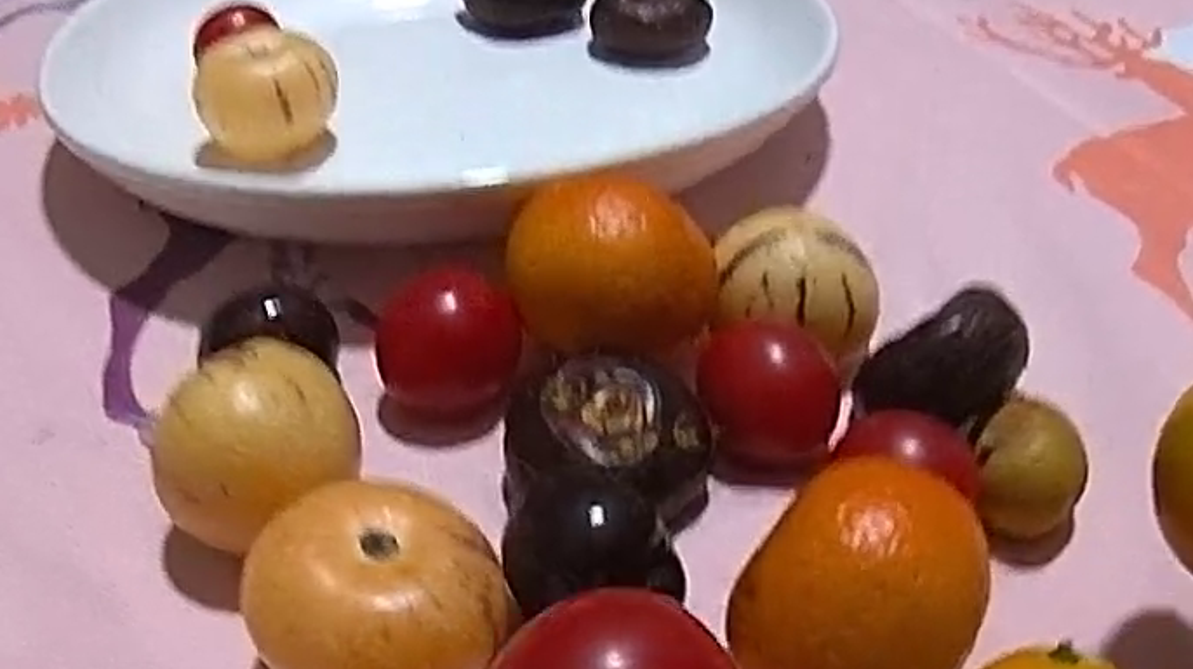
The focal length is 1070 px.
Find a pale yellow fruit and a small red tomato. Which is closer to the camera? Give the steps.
Pale yellow fruit: at (256, 423), depth ≈ 18.2 cm
Small red tomato: at (449, 329), depth ≈ 21.8 cm
Depths: 18.2 < 21.8
Closer to the camera: pale yellow fruit
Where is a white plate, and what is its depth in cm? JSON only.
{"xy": [449, 124], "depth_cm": 31.4}
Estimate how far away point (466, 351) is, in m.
0.219
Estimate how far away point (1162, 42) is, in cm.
41.3
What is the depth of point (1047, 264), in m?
0.284
